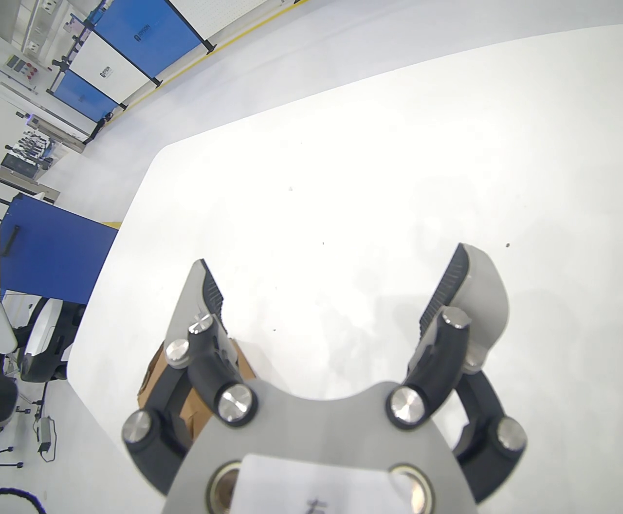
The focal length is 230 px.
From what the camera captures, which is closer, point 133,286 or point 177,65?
point 133,286

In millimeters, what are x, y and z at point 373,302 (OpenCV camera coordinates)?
(52, 51, 220)

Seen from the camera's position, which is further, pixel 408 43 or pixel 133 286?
pixel 408 43

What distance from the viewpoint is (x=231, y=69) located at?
7.620ft

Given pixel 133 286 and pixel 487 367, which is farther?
pixel 133 286

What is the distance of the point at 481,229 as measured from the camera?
201mm

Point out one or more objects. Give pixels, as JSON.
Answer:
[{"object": "carton", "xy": [151, 378]}]

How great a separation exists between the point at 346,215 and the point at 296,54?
2171mm

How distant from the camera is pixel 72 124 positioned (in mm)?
3992

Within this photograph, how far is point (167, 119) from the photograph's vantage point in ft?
8.834

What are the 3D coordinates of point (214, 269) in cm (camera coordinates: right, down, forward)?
(-15.0, 3.3, 33.8)

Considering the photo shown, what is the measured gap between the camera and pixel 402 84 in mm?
296

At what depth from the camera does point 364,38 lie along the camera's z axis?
4.857 ft

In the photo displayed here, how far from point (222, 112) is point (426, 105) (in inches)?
88.19

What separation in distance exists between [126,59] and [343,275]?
17.027ft

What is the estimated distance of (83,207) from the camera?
3.100 m

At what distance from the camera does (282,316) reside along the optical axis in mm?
259

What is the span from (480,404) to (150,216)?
2.036 feet
